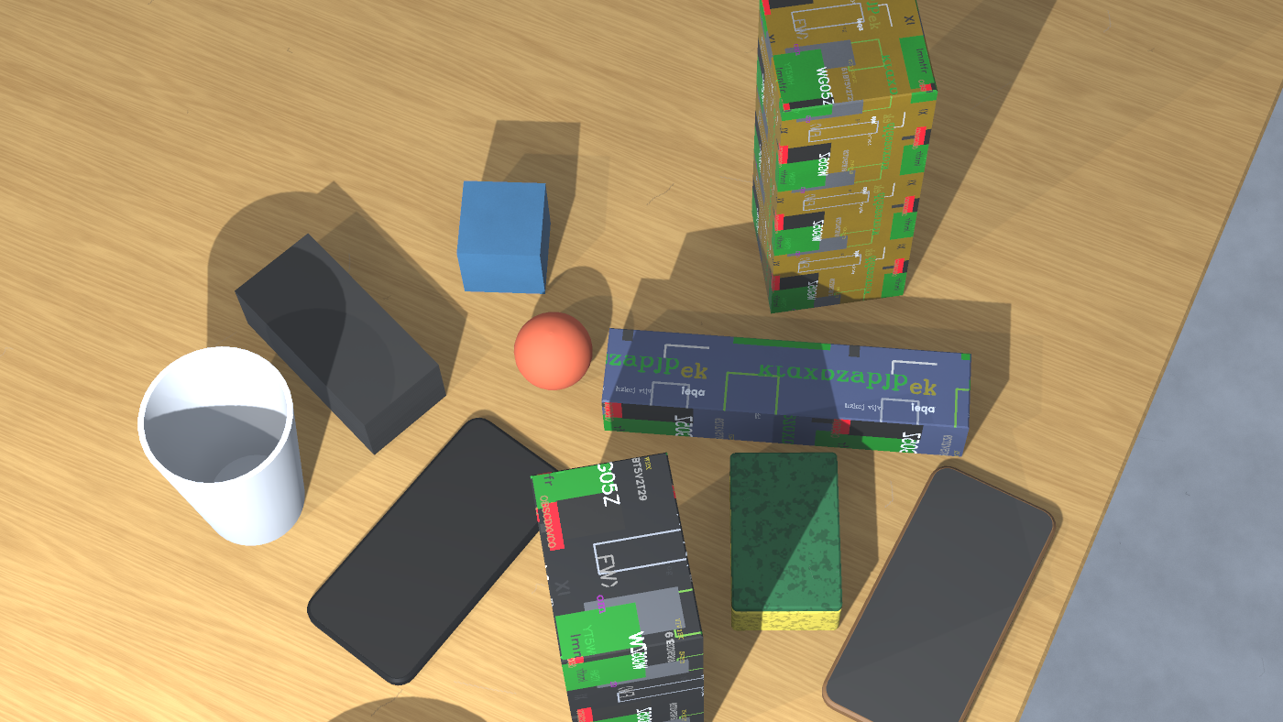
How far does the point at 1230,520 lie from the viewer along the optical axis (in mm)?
2010

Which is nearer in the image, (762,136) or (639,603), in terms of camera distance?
(639,603)

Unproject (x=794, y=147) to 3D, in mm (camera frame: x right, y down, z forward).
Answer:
(74, -104, 1105)

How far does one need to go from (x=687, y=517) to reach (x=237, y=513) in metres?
0.238

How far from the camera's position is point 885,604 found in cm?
118.2

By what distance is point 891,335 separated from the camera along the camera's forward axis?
1258mm

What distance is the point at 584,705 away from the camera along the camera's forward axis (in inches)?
42.44

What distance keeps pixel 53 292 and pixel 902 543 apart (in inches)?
19.54

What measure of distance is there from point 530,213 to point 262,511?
0.729 ft

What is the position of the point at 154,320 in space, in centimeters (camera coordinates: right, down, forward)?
(-27.3, -2.3, 127.4)

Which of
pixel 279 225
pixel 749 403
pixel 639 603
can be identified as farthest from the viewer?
pixel 279 225

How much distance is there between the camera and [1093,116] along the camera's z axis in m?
1.315

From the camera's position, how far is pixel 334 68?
134.3cm

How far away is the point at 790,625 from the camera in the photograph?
3.860ft

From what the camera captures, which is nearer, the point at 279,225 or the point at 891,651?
the point at 891,651

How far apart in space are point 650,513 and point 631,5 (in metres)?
0.422

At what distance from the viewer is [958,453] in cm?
122.2
